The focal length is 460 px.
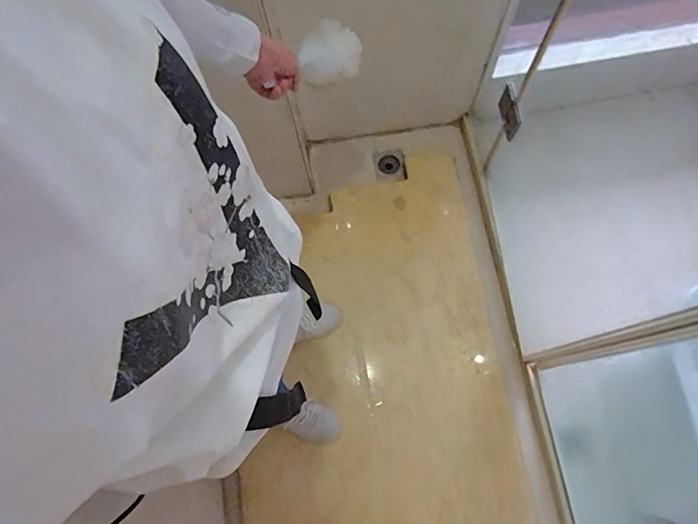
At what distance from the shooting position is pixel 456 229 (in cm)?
139.0

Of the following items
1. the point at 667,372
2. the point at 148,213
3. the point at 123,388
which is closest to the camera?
the point at 123,388

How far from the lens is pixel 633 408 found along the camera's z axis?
1.078m

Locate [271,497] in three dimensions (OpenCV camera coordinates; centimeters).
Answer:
(-19.9, 60.7, 113.2)

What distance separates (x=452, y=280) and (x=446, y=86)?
0.569m

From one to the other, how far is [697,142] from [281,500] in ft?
4.891

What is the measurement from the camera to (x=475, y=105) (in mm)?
1378

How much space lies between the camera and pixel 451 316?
51.36 inches

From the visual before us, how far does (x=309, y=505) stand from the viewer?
1133 millimetres

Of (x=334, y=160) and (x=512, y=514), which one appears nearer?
(x=512, y=514)

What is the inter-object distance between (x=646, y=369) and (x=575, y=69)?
0.841 m

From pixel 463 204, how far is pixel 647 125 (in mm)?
558

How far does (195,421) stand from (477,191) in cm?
124.6

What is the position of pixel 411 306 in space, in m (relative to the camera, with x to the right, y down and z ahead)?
(0.181, 0.132, 1.305)

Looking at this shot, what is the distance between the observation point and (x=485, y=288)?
1.340m

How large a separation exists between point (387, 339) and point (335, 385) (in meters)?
0.195

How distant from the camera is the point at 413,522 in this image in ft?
3.653

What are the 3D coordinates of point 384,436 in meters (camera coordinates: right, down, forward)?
(0.096, 0.473, 1.199)

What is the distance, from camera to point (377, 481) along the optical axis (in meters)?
1.158

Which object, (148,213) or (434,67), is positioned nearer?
(148,213)

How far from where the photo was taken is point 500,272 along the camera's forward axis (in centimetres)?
135.8

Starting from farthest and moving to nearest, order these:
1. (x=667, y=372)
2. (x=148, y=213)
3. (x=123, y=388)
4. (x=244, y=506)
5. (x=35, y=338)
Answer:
(x=244, y=506), (x=667, y=372), (x=148, y=213), (x=123, y=388), (x=35, y=338)

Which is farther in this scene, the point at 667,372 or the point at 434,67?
the point at 434,67
